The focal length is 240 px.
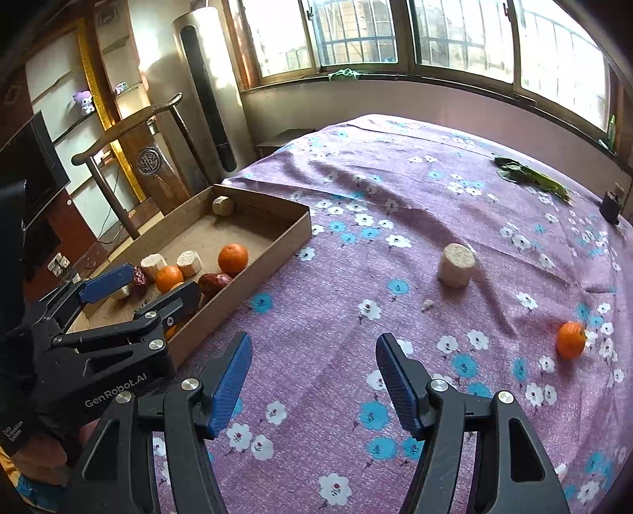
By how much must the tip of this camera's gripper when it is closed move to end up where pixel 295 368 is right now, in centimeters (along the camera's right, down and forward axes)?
(-1.5, 3.9, 5.4)

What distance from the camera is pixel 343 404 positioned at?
0.159 metres

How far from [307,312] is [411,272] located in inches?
4.31

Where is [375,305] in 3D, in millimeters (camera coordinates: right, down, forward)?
(55, 28, 210)

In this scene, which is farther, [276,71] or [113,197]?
[276,71]

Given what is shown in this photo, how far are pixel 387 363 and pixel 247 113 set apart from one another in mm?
2238

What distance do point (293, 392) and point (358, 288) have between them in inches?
4.37

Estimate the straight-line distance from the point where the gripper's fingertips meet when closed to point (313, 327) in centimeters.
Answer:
7.7

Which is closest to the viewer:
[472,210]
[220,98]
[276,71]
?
[472,210]

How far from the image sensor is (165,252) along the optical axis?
0.311 meters

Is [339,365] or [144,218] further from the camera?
[144,218]

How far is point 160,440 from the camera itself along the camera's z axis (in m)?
0.140

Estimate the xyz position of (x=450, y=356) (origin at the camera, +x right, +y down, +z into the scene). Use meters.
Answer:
(0.110, 0.067, 0.164)

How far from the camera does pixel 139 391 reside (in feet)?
0.252

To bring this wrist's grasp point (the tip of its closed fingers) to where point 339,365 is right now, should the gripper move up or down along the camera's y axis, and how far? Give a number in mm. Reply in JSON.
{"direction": "down", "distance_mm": 35}

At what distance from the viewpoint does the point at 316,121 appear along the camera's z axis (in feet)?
4.744

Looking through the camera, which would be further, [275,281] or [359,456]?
[275,281]

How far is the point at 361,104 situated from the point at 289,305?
4.663 feet

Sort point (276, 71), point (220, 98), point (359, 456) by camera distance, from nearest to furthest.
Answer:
point (359, 456)
point (220, 98)
point (276, 71)

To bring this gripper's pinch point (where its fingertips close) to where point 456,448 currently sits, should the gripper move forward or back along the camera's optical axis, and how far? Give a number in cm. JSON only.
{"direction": "back", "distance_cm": 8.5}

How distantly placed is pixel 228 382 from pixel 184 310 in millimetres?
68

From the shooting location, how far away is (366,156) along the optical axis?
1.375 feet

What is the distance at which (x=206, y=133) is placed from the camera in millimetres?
1569

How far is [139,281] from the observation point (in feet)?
0.796

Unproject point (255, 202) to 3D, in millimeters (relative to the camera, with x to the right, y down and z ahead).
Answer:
(-78, -96, 313)

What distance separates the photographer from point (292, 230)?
244 millimetres

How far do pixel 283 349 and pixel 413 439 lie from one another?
0.127 meters
